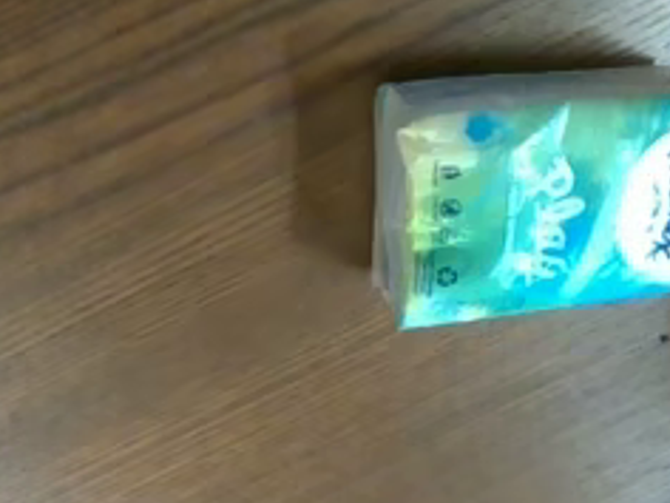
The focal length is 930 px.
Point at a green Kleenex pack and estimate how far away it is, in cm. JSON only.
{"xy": [540, 169], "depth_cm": 19.7}
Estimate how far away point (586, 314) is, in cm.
25.4
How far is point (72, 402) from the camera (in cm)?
23.3
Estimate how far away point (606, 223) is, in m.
0.206
